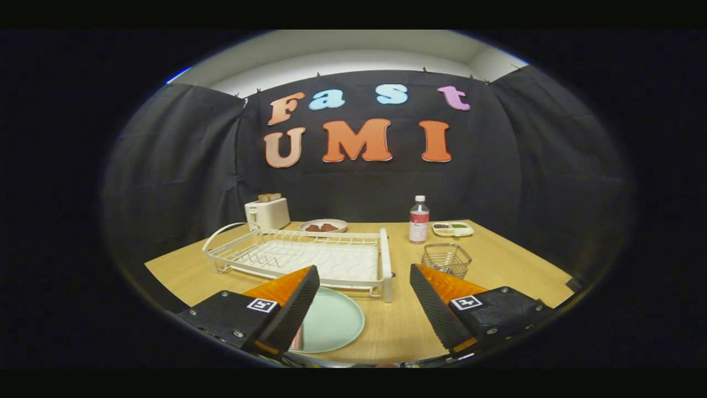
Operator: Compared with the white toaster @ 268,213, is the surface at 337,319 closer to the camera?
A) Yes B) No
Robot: A)
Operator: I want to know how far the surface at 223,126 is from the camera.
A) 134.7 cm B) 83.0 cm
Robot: B)
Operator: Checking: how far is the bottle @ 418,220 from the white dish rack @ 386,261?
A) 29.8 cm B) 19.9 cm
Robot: A)
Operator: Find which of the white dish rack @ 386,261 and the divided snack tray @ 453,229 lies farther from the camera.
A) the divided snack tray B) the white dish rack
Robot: A)
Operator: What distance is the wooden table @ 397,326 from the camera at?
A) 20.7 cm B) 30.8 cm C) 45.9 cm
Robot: A)
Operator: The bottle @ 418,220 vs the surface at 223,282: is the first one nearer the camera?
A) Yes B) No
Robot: B)
